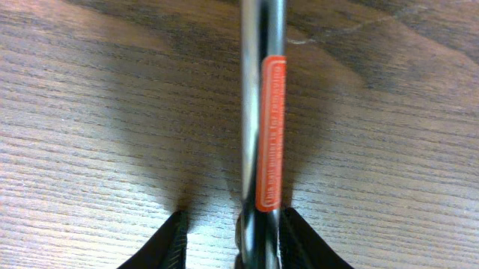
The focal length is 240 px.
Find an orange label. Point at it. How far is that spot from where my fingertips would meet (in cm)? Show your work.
Where the fingertips would meet: pixel (238, 220), depth ≈ 9.5 cm
Orange label: pixel (270, 154), depth ≈ 7.5 cm
Ahead = object depth - fingertip depth = 7.5 - 9.5 = -2.0 cm
Right of the fingertips ≈ 1.0 cm
Down from the fingertips ≈ -2.8 cm
Straight-line distance = √(ahead² + right² + down²) = √((-2.0)² + 1.0² + (-2.8)²) = 3.6 cm
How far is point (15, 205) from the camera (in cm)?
9.5
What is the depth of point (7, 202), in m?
0.094
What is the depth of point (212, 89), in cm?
7.7
